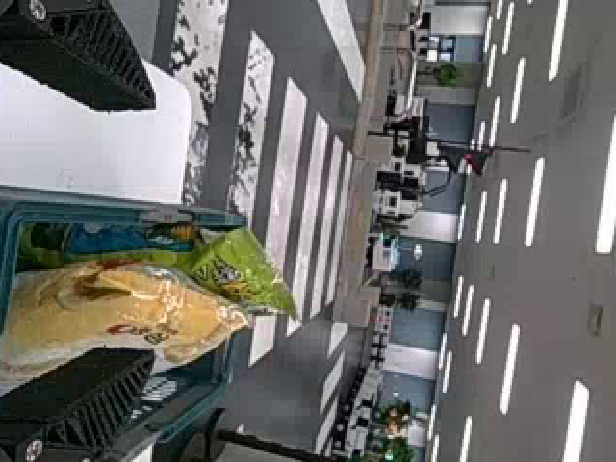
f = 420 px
Operator: Which is nearer to us in this shot, the surface at x=226, y=149 or the surface at x=359, y=253?
Robot: Going with the surface at x=226, y=149.
Operator: i need the depth for the surface at x=545, y=99
Robot: The surface at x=545, y=99 sits about 6.16 m away.
Operator: Depth-wise, how much farther is the surface at x=274, y=168 than the surface at x=247, y=39?
Robot: Looks like 0.72 m.
Operator: Determine the distance from the surface at x=545, y=99 to the surface at x=359, y=253.
Robot: ~3.77 m
Operator: How far off is the surface at x=572, y=172 from whoever took this picture?
Robot: Depth: 4.62 m.
